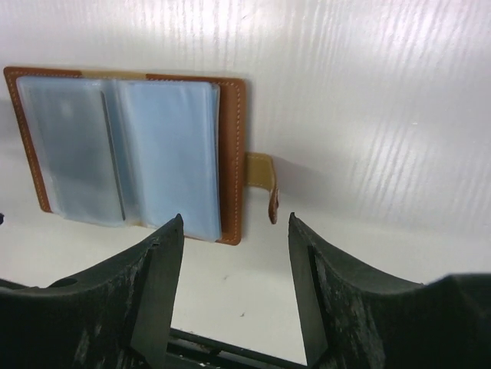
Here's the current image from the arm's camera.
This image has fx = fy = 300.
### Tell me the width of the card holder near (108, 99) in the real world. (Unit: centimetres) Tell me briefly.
Looks like 9.7 centimeters.

